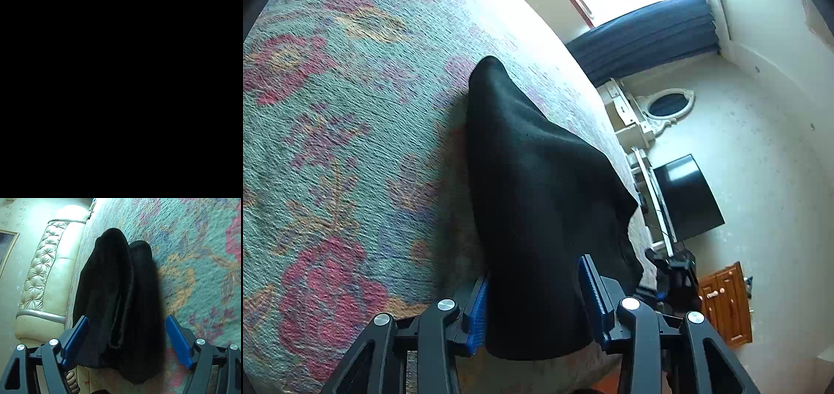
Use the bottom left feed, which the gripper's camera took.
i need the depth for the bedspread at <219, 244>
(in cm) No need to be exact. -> Approximately 8 cm.
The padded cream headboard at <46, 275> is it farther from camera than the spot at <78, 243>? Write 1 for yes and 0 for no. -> 0
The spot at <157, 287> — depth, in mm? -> Roughly 143 mm from the viewpoint.
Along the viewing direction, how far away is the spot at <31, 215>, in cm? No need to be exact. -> Approximately 131 cm.
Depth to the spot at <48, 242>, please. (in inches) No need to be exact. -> Estimated at 48 in.
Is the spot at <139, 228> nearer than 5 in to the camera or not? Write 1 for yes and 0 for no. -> 0
